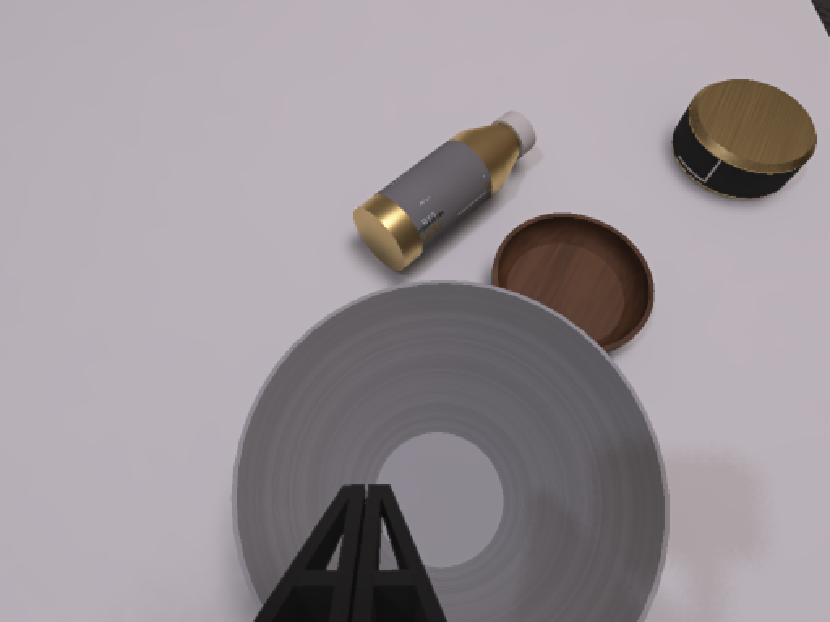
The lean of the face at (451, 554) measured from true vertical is 90°.
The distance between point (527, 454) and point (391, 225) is 14 cm.
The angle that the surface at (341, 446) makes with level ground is 57°.
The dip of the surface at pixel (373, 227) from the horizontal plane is 89°.
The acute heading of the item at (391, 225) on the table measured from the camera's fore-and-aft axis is 44°.
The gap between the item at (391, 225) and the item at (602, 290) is 3 cm.
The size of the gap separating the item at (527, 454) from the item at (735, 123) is 20 cm.
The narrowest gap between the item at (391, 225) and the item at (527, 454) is 7 cm.
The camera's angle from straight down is 26°.
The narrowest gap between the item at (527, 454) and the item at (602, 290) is 4 cm.
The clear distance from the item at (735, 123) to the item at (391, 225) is 11 cm.
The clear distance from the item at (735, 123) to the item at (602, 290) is 9 cm.
